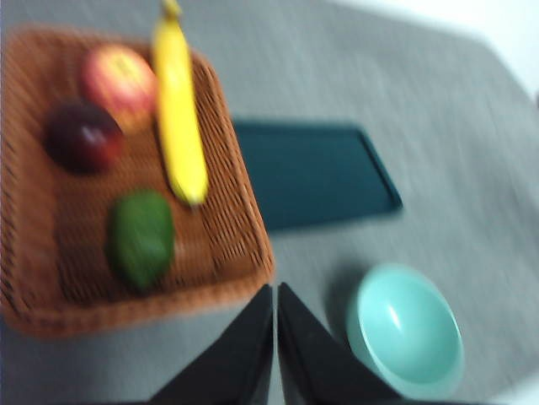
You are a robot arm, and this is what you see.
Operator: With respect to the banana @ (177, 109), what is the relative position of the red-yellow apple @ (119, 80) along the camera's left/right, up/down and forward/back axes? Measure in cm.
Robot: 4.3 cm left, 1.7 cm up and 3.7 cm back.
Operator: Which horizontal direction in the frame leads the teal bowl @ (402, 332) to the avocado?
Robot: Left.
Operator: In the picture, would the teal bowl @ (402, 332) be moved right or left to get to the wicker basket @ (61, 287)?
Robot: Left.
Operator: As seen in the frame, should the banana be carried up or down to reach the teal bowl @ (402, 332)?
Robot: Down.
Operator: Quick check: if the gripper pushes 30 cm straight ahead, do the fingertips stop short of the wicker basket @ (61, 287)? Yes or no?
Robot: No.
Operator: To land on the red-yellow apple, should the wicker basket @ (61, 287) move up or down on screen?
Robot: Up.
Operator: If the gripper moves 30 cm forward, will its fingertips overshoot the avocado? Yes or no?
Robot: Yes.
